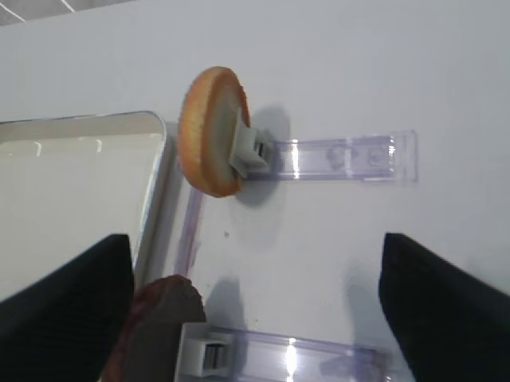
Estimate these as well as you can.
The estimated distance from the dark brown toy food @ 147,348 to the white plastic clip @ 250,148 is 0.14 meters.
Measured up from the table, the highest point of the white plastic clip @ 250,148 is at 0.05 meters.
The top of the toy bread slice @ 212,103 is 0.10 meters above the table.
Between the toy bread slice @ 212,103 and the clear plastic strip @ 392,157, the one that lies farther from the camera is the clear plastic strip.
